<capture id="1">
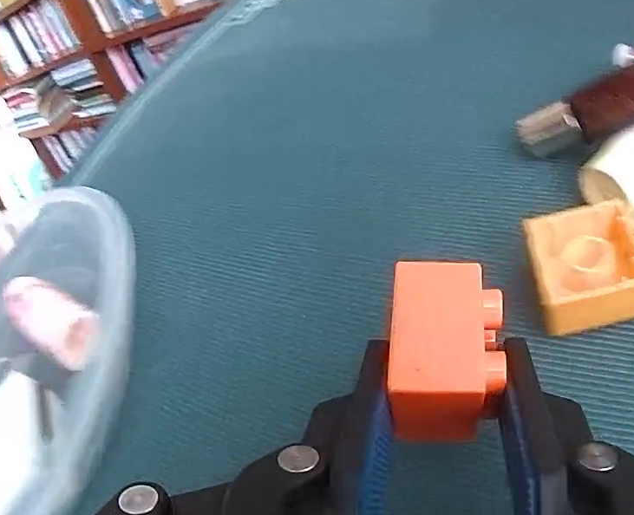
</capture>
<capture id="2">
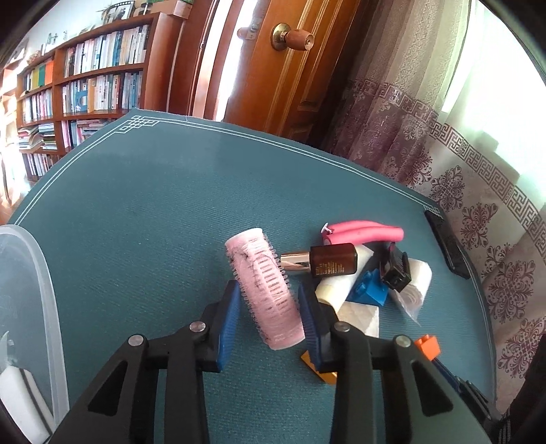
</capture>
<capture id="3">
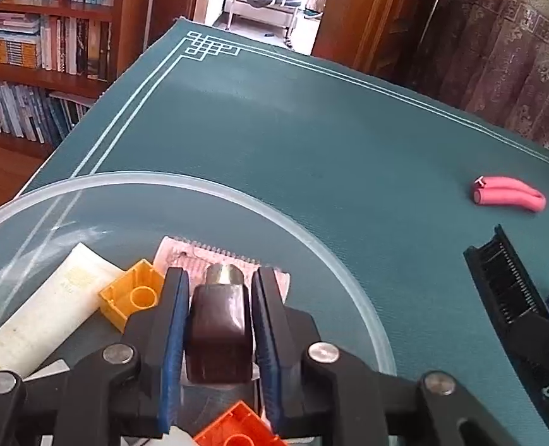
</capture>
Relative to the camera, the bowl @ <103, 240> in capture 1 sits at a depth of 21.9 centimeters.
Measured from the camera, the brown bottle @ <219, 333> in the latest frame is 10.3 centimeters away.
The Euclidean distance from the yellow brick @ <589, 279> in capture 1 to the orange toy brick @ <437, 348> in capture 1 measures 5.7 centimeters.
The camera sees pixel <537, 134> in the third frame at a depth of 59.2 centimeters.
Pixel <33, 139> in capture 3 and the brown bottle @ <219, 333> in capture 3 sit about 145.0 centimeters from each other.
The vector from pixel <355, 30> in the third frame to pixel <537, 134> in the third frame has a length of 39.3 centimeters.
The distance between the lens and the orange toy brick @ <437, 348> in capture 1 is 10.5 centimeters.
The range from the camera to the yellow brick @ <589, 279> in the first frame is 13.2 centimeters.
